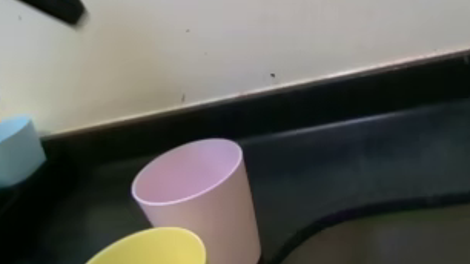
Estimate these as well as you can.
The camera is 0.245 m above the countertop.
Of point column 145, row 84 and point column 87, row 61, point column 145, row 84 is lower.
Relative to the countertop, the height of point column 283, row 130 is 0.000 m.
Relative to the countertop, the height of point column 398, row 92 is 0.022 m.
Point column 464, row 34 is 0.059 m above the countertop.
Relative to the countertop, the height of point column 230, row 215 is 0.059 m.
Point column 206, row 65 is 0.083 m above the countertop.
